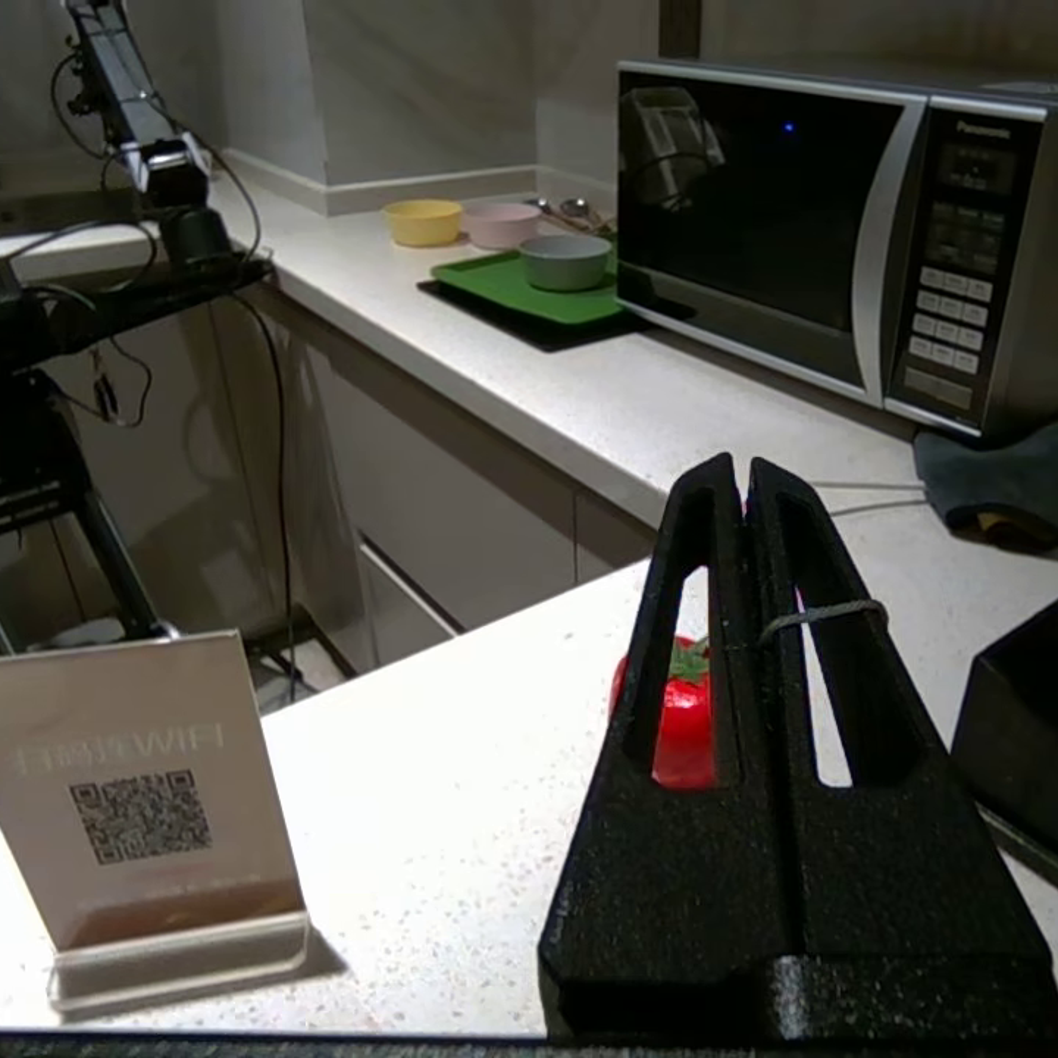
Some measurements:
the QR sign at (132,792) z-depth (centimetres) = 36.3
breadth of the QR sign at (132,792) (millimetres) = 101
